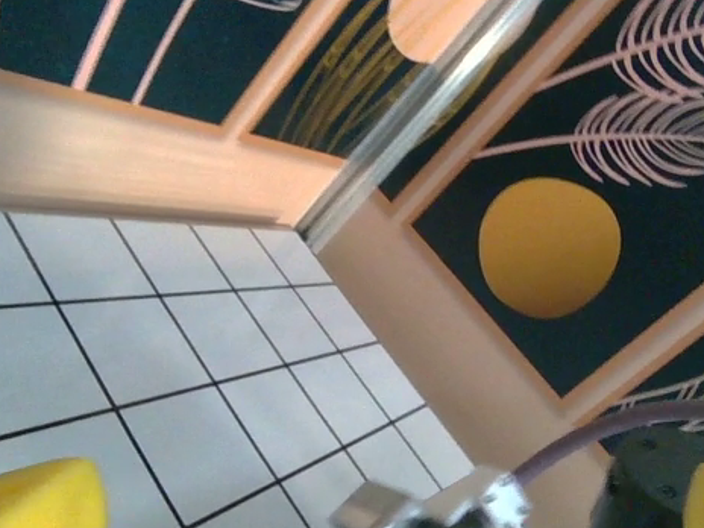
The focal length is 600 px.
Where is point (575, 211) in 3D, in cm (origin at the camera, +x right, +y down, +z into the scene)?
(27.8, -6.5, 72.9)

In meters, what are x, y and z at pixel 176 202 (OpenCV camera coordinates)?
(-0.195, -0.068, 0.682)

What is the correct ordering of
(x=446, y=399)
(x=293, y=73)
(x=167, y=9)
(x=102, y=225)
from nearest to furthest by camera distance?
1. (x=167, y=9)
2. (x=102, y=225)
3. (x=293, y=73)
4. (x=446, y=399)

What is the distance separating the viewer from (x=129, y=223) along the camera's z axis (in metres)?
0.61

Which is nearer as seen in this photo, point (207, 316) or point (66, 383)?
point (66, 383)

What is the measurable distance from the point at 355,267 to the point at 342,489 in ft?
1.34

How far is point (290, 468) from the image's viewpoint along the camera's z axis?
510 millimetres

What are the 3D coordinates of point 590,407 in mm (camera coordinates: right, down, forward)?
(296, 177, 722)

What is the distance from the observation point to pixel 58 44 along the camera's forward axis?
1.491 ft

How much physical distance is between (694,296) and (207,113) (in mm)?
570

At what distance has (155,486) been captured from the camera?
0.41 m

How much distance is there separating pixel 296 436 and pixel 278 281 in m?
0.22

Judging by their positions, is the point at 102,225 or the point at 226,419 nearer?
the point at 226,419

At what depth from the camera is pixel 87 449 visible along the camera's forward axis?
40.2cm

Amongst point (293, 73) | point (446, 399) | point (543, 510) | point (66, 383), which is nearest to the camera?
point (66, 383)

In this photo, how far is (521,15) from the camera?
751 millimetres

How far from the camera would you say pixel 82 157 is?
0.55 metres

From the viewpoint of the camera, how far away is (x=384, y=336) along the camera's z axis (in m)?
0.87

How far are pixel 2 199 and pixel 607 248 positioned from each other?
25.08 inches

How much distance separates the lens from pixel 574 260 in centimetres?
73.1

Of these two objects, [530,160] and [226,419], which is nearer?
[226,419]

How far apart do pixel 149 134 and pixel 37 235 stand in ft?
0.46

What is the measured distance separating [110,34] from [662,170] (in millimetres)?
588
